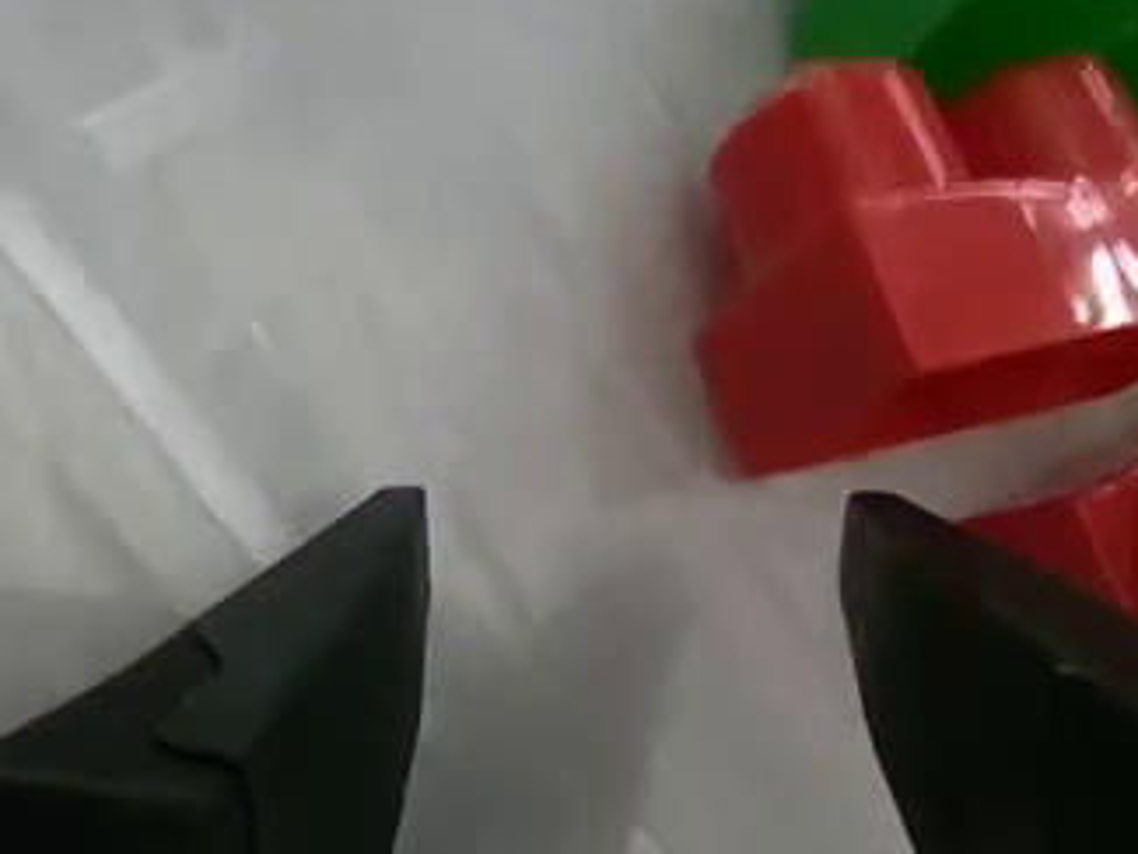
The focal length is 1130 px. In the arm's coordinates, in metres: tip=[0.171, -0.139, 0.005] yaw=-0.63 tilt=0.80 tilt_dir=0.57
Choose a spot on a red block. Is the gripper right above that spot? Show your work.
Red block: at (996, 260)
Spot straight below the gripper: (567, 585)
Offset right in the picture ≈ 0.032 m
Offset up in the picture ≈ 0.029 m
Picture right, in the arm's axes = (cos(yaw), sin(yaw)) = (cos(-0.63), sin(-0.63)) = (0.808, -0.589)
Picture up, in the arm's axes = (-sin(yaw), cos(yaw)) = (0.589, 0.808)
Move = offset right × picture right + offset up × picture up = 0.032 × (0.808, -0.589) + 0.029 × (0.589, 0.808) = (0.043, 0.005) m
Goal = tip + move = (0.171, -0.139) + (0.043, 0.005) = (0.214, -0.134) m
Distance to move = √(0.043² + 0.005²) = 0.043 m
Lined up (within 0.02 m)? 0.043 ≥ 0.02, so no
